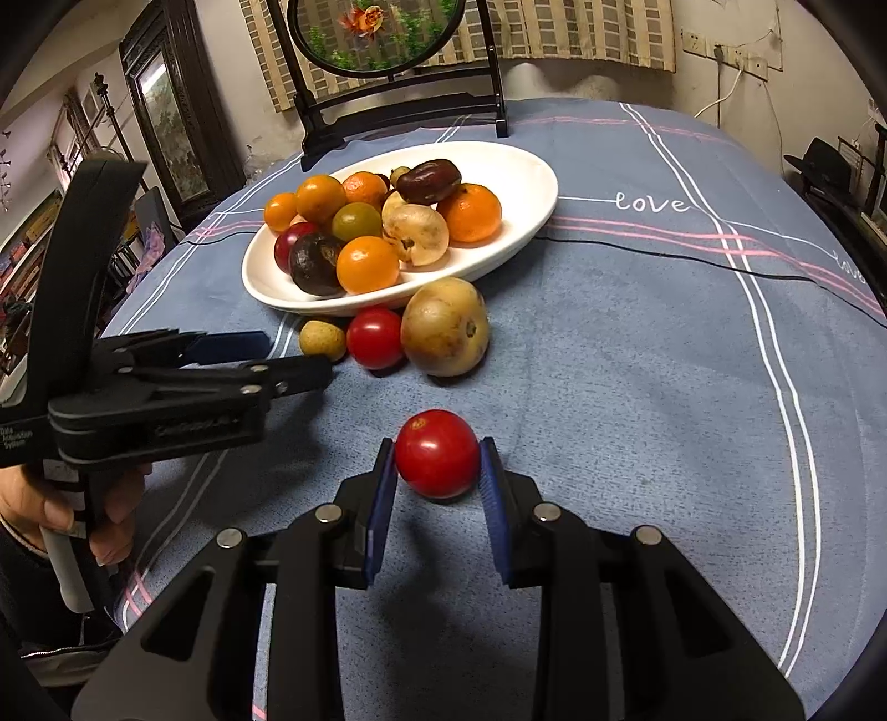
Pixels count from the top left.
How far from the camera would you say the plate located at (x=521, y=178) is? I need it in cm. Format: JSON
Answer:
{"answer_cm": 24.6}
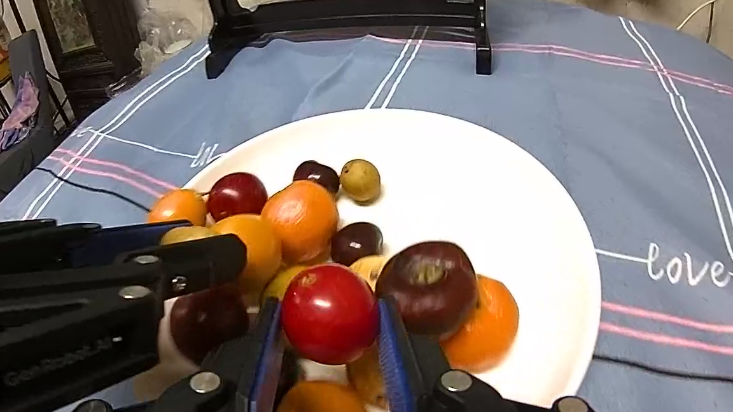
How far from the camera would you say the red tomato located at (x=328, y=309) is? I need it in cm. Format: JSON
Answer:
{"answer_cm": 10.5}
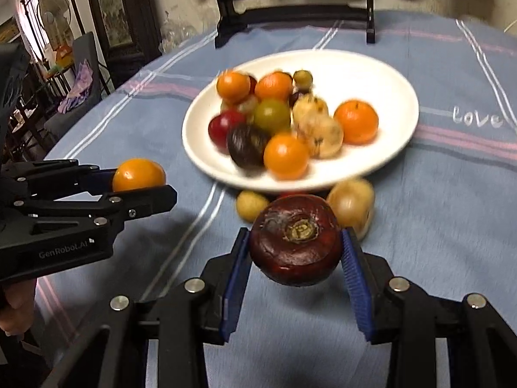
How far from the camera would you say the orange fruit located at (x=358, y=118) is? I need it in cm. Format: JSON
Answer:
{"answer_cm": 23.6}
